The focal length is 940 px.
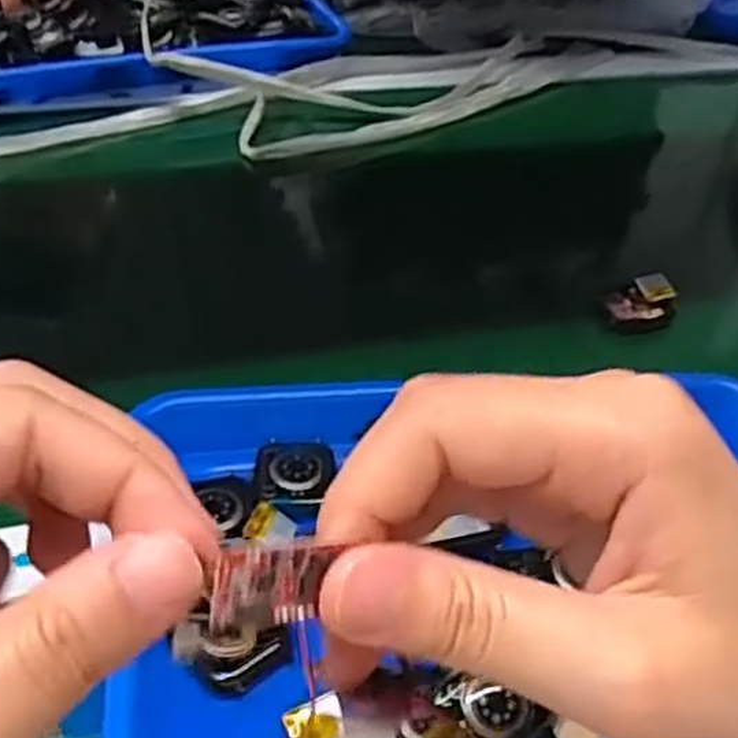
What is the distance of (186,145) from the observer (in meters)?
0.744

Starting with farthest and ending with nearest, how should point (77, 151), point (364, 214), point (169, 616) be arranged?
point (364, 214) → point (77, 151) → point (169, 616)

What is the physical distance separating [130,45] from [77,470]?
637 millimetres

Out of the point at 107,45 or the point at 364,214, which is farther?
the point at 364,214

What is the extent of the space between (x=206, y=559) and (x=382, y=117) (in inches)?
23.94

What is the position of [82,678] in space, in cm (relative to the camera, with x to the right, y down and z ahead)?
(-4.3, 4.7, 14.2)

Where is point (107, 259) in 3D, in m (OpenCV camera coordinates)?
(-0.319, -0.133, 1.178)

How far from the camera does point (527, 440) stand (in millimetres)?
163

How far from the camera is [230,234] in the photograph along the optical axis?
2.989ft

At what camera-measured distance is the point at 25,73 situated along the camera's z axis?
2.304 feet

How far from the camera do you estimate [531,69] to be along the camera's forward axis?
78.0 centimetres

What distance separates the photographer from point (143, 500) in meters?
0.157

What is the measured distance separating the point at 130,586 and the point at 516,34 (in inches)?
29.18

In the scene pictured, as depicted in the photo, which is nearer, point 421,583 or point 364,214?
point 421,583

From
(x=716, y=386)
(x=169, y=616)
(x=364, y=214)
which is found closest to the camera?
(x=169, y=616)

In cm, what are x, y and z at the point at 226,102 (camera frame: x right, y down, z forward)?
(-10.6, -20.0, 72.0)

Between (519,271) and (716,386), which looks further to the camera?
(519,271)

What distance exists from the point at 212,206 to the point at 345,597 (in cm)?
78.2

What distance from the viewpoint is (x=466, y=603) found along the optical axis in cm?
16.0

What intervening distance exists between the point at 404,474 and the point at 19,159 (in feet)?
1.962

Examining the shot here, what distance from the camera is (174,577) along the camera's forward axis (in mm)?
150

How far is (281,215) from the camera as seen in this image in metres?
0.926

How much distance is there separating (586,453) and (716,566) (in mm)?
31
